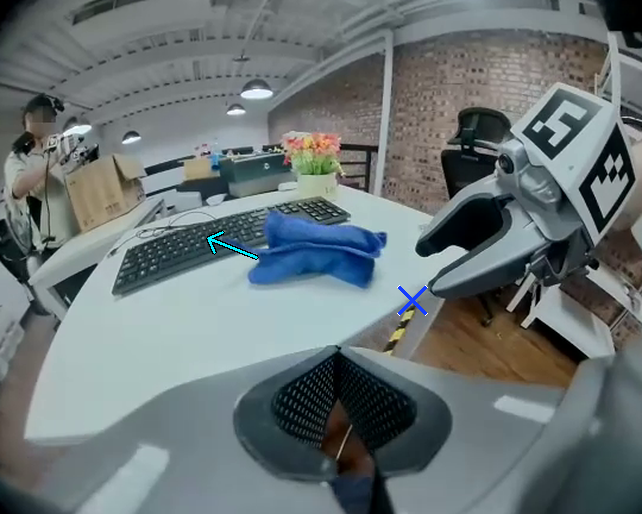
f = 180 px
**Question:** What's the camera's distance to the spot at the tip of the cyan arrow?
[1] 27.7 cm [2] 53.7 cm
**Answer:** 1

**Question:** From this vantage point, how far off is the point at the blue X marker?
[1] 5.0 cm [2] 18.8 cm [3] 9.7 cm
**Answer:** 2

